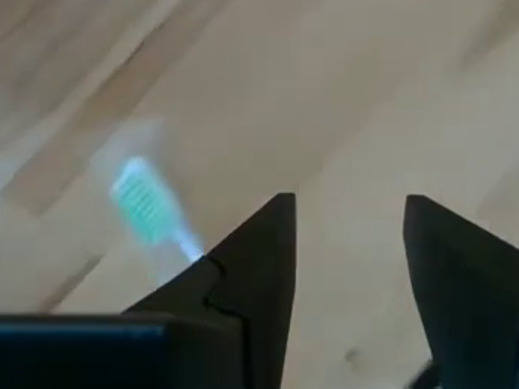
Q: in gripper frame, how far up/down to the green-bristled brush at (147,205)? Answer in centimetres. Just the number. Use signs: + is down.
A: 3.2
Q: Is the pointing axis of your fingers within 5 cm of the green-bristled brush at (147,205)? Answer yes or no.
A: No
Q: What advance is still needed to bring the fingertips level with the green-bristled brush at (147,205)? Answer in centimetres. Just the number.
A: 6.5
